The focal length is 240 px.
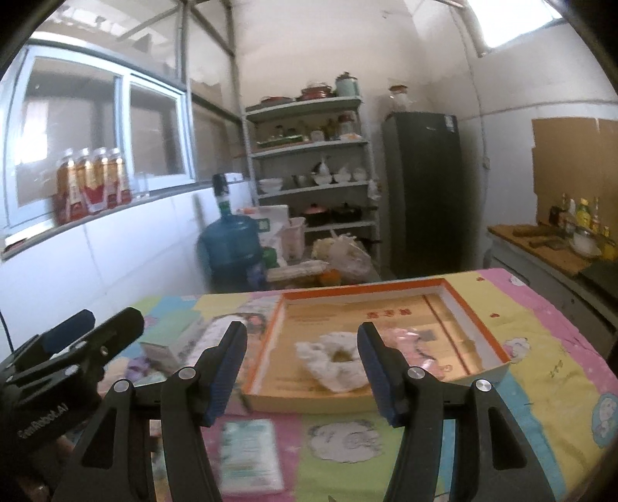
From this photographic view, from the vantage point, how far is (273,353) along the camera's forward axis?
31.5cm

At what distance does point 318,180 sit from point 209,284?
1.24 meters

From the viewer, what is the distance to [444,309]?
338 millimetres

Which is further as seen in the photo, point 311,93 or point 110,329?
point 311,93

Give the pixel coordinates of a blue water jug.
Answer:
(229, 251)

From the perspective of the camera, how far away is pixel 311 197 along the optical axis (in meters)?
2.13

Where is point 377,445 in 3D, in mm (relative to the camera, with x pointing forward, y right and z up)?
(167, 69, -169)

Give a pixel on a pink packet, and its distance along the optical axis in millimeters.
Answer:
(409, 347), 255 millimeters

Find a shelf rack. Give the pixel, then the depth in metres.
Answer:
[313, 173], 1.886 metres

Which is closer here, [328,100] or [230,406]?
[230,406]

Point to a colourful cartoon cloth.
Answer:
(541, 347)

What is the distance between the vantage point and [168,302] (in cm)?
51.5

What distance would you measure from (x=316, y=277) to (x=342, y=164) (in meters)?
1.40

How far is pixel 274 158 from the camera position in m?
2.07

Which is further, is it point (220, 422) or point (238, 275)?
point (238, 275)

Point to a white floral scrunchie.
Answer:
(336,361)

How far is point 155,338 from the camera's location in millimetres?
267

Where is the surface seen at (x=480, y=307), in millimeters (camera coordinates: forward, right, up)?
(320, 300, -74)

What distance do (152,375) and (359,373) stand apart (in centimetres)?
25.8

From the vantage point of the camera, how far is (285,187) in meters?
2.00

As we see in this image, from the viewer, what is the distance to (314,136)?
1902mm

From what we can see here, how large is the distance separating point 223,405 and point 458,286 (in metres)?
0.47

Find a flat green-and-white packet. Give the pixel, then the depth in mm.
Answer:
[251,455], 151 mm
